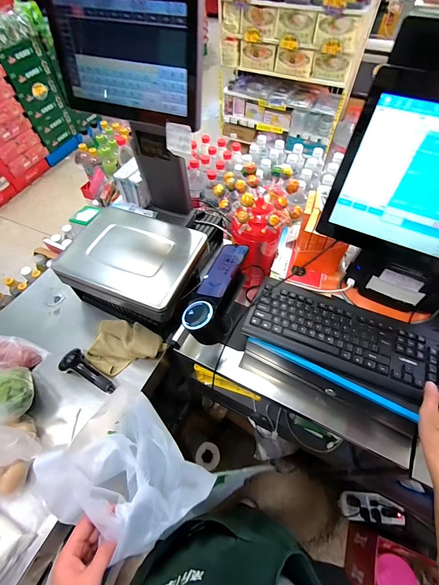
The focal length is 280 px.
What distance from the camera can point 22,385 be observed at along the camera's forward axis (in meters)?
0.628

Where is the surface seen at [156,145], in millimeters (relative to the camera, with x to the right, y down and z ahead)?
(-150, -351, 661)

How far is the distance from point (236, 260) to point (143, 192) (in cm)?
38.2

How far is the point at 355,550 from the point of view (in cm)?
107.8

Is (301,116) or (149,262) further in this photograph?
(301,116)

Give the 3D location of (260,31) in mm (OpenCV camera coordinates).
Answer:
(283, -1826, 1955)

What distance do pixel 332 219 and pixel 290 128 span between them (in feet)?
7.506

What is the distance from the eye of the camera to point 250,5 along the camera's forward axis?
1.886m

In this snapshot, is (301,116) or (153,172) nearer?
(153,172)

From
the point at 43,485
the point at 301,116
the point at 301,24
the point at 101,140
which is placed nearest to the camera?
the point at 43,485

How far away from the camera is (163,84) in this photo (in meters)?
0.495

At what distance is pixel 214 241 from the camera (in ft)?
3.027

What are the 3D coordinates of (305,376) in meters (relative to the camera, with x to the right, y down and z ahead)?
(0.193, 0.190, 0.622)

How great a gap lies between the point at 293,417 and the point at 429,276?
1.614 ft

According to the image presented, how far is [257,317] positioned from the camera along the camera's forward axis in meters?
0.608

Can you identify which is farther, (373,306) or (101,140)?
(101,140)

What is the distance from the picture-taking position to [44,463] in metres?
0.431

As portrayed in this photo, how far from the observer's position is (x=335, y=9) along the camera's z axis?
1.703 metres

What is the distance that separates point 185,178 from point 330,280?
0.457m

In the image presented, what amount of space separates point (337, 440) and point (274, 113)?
8.283 ft

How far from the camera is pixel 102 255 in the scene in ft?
2.328

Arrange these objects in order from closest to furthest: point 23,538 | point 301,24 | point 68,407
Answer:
point 23,538, point 68,407, point 301,24

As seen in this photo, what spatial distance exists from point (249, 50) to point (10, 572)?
2879 millimetres
